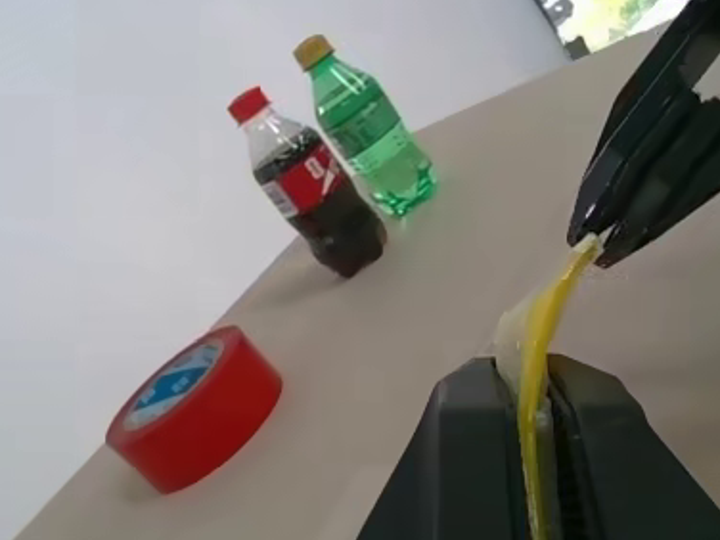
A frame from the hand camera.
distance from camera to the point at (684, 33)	197 mm
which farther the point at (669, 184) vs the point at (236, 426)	The point at (236, 426)
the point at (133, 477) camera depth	525 mm
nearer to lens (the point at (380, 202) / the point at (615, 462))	The point at (615, 462)
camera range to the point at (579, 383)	79 mm
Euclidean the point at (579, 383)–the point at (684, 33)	154 mm
